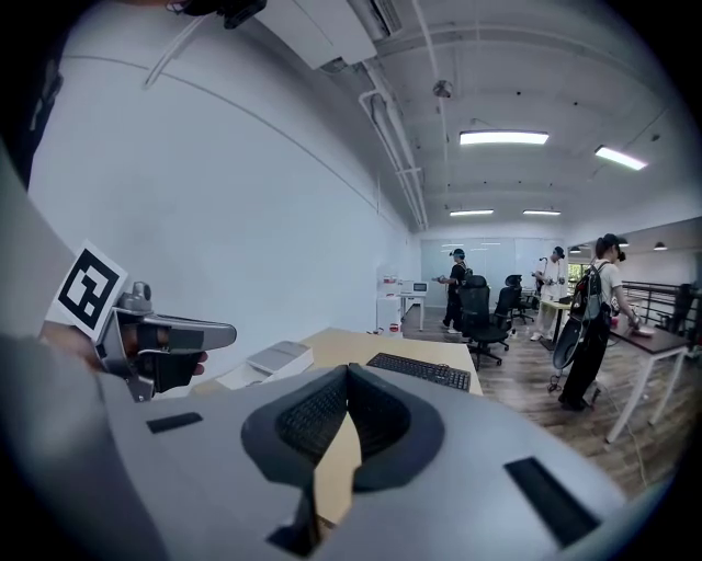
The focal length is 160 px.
The distance from the camera to the point at [461, 212] exceeds that to the point at [227, 386] by 129in.
The estimated depth of the point at [250, 339] from the camera is 29in.
The distance from the camera to the point at [222, 169] is 22in.
